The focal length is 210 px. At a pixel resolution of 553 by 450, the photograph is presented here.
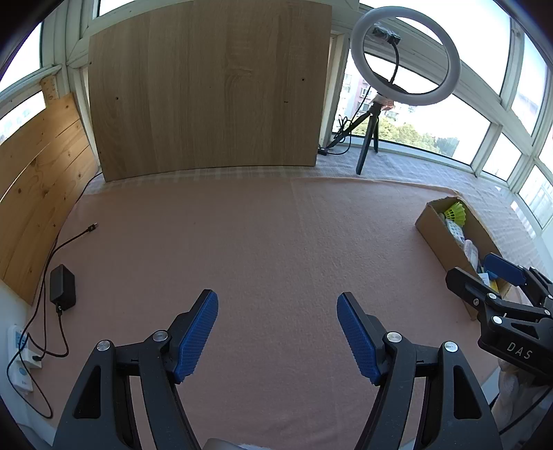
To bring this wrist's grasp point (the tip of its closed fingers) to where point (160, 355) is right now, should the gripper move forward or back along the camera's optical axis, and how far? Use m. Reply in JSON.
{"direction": "back", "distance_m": 0.071}

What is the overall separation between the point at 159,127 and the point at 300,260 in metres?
0.406

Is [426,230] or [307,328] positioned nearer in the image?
[307,328]

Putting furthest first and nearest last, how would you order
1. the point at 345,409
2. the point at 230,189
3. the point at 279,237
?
the point at 230,189, the point at 279,237, the point at 345,409

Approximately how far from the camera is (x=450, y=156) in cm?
69.1

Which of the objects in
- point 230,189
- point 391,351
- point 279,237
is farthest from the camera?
point 230,189

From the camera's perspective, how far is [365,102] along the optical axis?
458 mm

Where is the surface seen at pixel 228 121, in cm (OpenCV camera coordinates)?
(-10.5, -24.4, 39.8)

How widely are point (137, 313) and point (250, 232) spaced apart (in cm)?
22.2

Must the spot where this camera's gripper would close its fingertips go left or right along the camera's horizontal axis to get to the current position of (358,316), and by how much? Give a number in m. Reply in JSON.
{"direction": "right", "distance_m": 0.037}

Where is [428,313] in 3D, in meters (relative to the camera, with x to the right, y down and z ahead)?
(0.249, 0.127, 0.270)

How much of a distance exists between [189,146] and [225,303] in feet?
1.143

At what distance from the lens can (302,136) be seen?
0.443 metres

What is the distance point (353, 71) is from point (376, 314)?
23.25 inches

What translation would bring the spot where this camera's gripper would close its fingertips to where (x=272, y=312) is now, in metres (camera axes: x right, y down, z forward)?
(-0.007, 0.065, 0.136)

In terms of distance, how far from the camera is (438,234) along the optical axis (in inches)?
13.10

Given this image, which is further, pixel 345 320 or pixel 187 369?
pixel 345 320

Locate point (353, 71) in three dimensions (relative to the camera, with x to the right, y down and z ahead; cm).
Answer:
(20.9, -45.4, 42.7)

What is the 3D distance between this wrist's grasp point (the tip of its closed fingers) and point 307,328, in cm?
15.6

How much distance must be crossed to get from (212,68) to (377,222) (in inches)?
18.05

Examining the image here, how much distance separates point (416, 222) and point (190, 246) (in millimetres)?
446

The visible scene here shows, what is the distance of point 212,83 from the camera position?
0.336 meters

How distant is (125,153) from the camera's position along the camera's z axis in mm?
386

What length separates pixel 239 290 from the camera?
0.282 m

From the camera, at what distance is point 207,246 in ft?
1.062

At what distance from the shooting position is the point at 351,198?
0.429 meters

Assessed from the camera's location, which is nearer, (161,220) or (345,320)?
(345,320)
